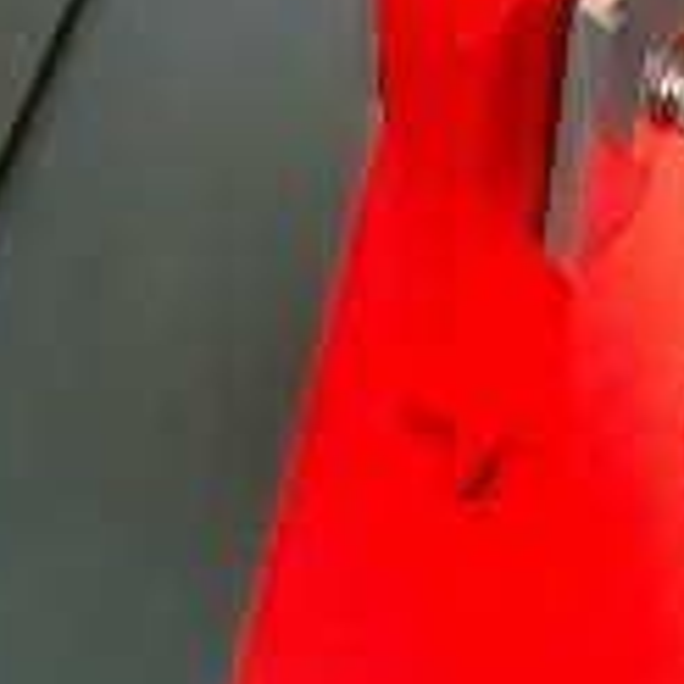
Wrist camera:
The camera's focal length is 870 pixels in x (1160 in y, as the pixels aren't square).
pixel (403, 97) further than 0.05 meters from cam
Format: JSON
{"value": true}
